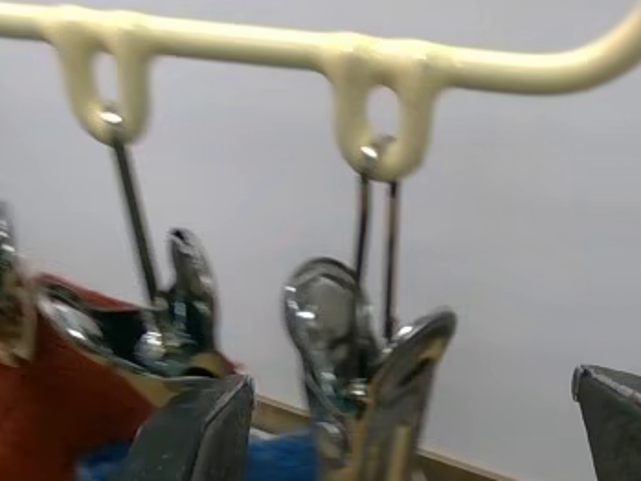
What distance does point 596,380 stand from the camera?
98 mm

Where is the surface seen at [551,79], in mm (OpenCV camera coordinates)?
(49, -33, 150)

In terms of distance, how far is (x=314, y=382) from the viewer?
14.8cm

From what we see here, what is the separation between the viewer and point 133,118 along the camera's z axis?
181 mm

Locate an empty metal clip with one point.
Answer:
(364, 430)

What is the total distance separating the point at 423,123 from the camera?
0.160 meters

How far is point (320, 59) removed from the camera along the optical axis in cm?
15.7

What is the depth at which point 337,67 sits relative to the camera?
15.6cm

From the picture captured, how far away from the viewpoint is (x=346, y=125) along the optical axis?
6.50 inches

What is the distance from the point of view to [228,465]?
8.6cm
